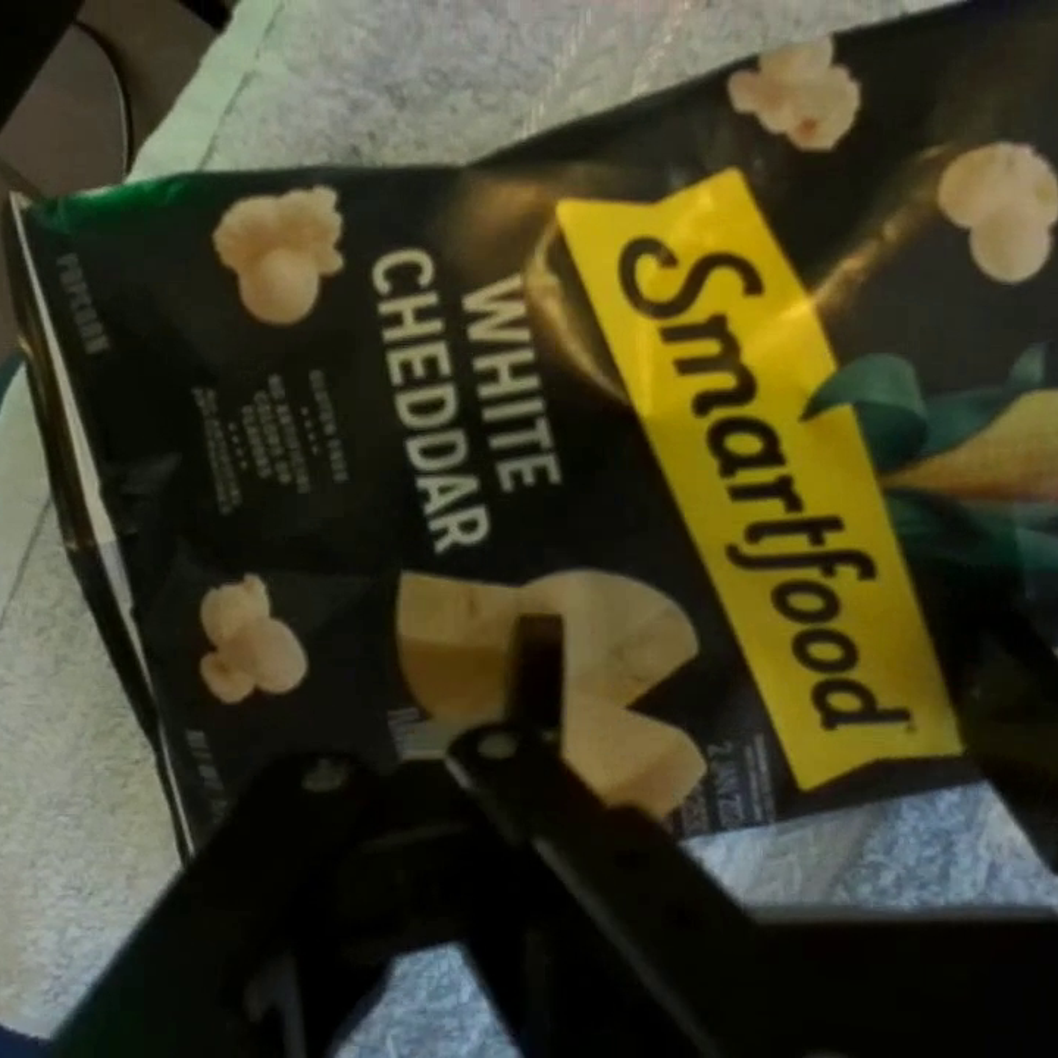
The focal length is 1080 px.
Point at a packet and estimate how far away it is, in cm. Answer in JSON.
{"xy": [760, 376], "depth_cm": 14.5}
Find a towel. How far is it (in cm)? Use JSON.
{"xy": [15, 847], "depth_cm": 19.6}
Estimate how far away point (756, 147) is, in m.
0.14
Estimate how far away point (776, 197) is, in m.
0.14
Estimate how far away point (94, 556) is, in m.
0.17
